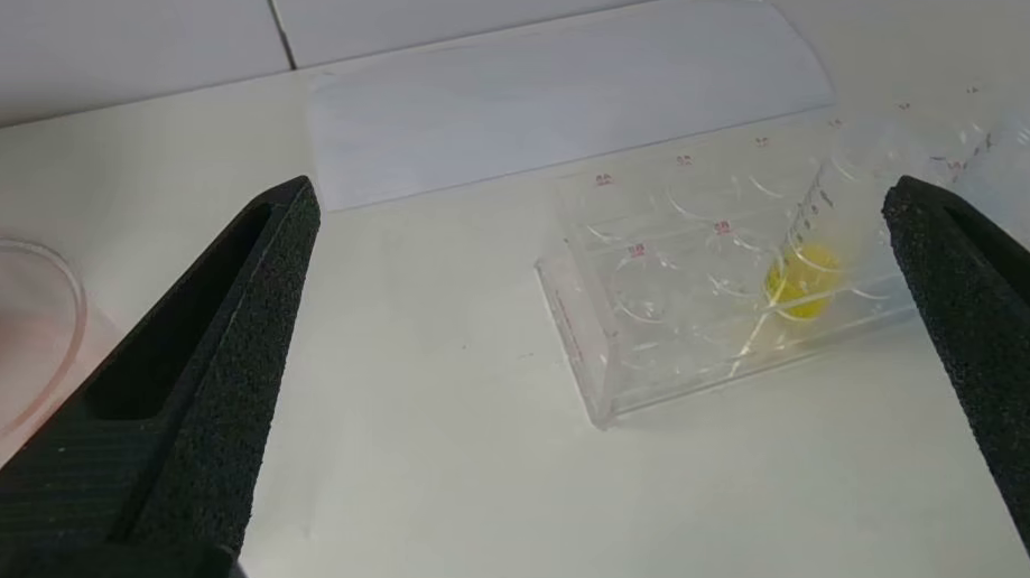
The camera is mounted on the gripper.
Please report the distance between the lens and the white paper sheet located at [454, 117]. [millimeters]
409 mm
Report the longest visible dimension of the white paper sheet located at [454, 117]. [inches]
12.0 in
